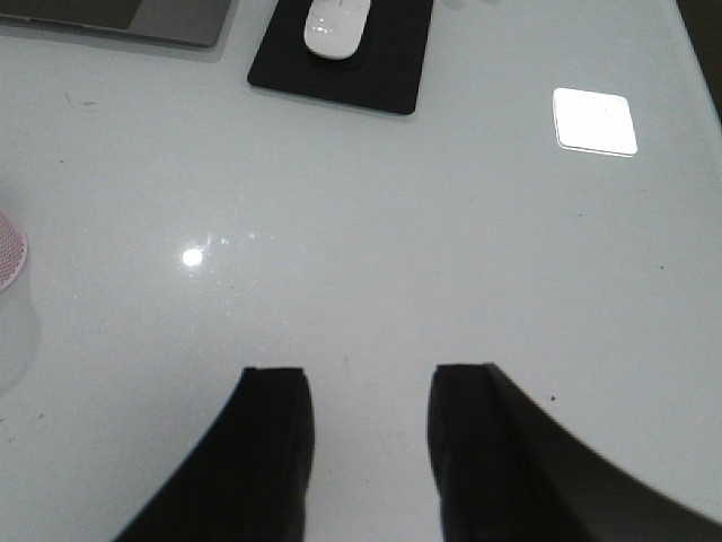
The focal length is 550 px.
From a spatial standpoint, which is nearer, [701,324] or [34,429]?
[34,429]

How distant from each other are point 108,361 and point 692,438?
0.409m

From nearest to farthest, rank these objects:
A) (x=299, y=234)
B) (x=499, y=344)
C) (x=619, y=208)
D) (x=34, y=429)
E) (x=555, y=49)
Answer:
(x=34, y=429) → (x=499, y=344) → (x=299, y=234) → (x=619, y=208) → (x=555, y=49)

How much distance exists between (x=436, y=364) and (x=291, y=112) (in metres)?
0.272

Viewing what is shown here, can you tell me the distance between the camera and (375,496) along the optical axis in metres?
0.354

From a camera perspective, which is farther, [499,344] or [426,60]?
[426,60]

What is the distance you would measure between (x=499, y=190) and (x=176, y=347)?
30.0 centimetres

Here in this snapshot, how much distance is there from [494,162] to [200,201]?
0.265 metres

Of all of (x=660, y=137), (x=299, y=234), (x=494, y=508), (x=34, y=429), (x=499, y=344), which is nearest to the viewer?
(x=494, y=508)

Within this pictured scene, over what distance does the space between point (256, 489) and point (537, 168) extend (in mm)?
484

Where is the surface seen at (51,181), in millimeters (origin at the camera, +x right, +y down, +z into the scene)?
(-249, -62, 456)

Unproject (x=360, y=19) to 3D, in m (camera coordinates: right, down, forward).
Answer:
(0.003, -0.241, 0.566)

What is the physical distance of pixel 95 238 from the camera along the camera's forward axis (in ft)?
1.418

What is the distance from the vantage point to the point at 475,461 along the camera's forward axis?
86 mm

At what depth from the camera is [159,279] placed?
41.9 cm

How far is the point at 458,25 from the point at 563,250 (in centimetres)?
29.5

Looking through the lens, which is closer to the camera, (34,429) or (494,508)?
(494,508)

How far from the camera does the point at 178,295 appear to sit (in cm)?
41.4

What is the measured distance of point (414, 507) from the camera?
352mm

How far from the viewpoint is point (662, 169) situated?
1.725ft

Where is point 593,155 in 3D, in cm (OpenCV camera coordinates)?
(22.3, -9.7, 52.9)

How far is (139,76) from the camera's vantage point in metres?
0.527

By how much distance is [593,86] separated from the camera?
0.580 meters
